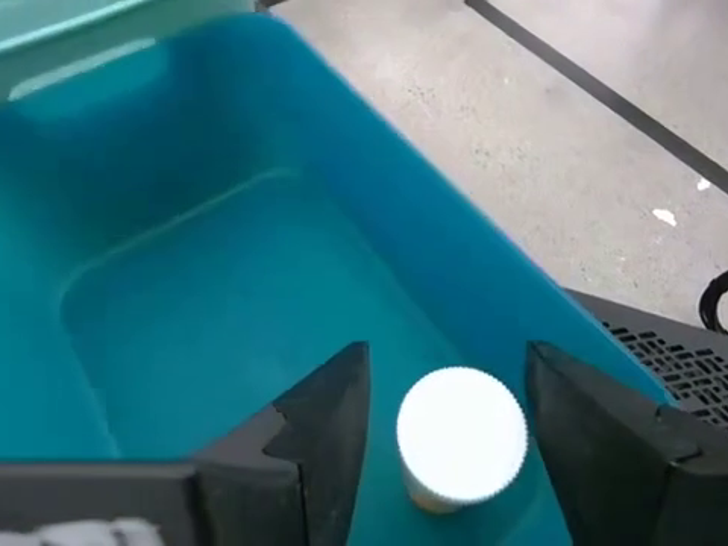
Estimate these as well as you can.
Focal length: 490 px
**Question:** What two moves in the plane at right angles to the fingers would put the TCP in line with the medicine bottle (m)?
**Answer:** 0.001 meters right, 0.005 meters down

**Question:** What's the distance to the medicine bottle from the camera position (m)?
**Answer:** 0.093 meters

